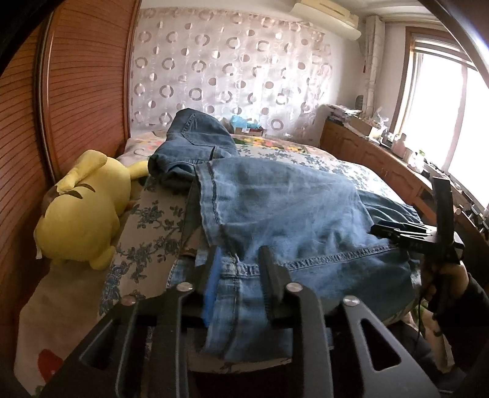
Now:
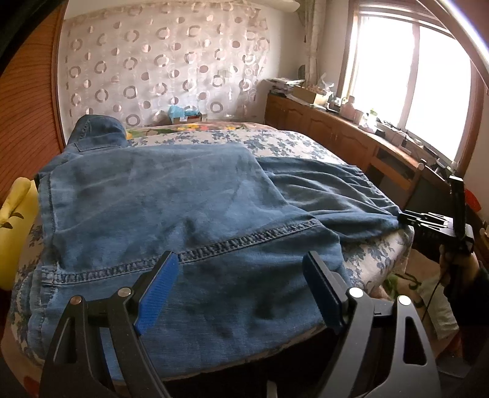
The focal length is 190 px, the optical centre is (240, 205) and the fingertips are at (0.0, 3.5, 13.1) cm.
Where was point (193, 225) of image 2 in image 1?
[340, 236]
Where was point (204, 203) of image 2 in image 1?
[339, 220]
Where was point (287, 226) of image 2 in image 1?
[388, 245]
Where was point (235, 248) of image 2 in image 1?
[367, 254]
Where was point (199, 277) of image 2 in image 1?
[350, 271]
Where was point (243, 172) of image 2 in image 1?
[352, 201]
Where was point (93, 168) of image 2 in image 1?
[256, 172]
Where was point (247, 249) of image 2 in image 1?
[373, 256]
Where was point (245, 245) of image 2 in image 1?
[372, 253]
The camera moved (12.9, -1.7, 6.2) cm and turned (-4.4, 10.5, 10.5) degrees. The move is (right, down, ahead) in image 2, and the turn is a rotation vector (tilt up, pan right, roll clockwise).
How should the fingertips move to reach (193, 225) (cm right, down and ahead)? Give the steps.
Same point in image 1: (340, 236)
Lens distortion: too large to triangulate
Estimated depth ≈ 17.1 cm
Right of the camera = (x - centre x) × depth / focal length = (193 - 240) × 17.1 / 190 = -4.2 cm
Down from the camera = (y - centre y) × depth / focal length = (225 - 205) × 17.1 / 190 = 1.8 cm
From the fingertips = (right, down, depth) - fingertips = (-4.2, 1.8, 17.1) - (0.0, 3.5, 13.1) = (-4.2, -1.7, 4.0) cm
Would the fingertips close on that exact spot? no
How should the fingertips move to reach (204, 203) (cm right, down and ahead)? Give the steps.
Same point in image 1: (339, 220)
Lens distortion: too large to triangulate
Estimated depth ≈ 19.2 cm
Right of the camera = (x - centre x) × depth / focal length = (204 - 240) × 19.2 / 190 = -3.6 cm
Down from the camera = (y - centre y) × depth / focal length = (203 - 205) × 19.2 / 190 = -0.2 cm
From the fingertips = (right, down, depth) - fingertips = (-3.6, -0.2, 19.2) - (0.0, 3.5, 13.1) = (-3.6, -3.7, 6.1) cm
Would the fingertips close on that exact spot? no
